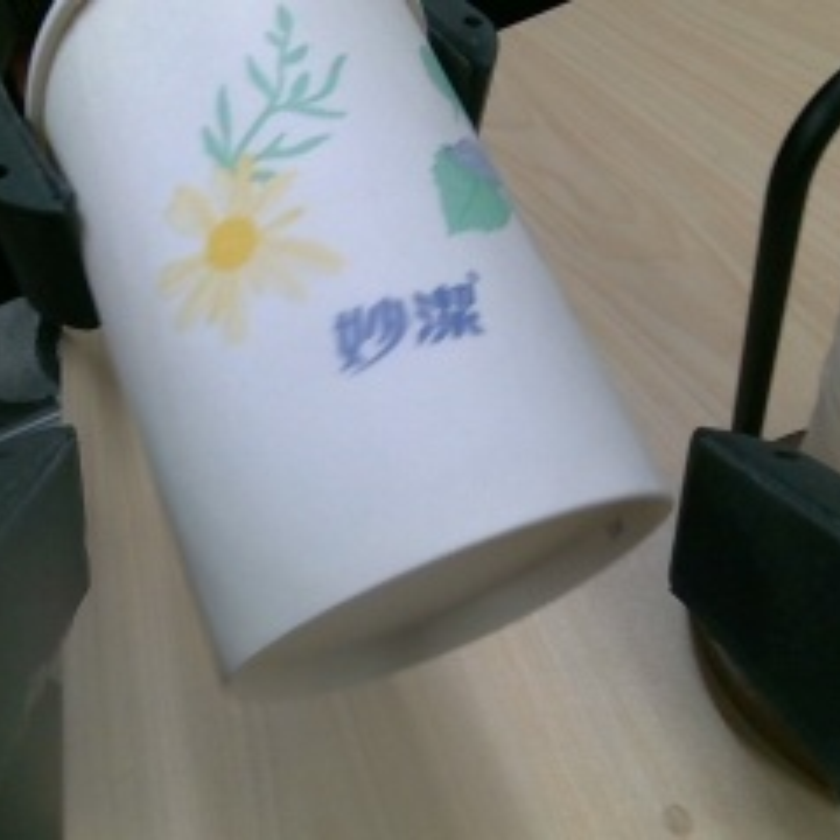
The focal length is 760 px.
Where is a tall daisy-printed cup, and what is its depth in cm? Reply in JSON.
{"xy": [407, 481], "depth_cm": 6.0}
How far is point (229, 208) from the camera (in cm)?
6.9
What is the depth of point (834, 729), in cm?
8.3
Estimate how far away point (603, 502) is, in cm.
6.1
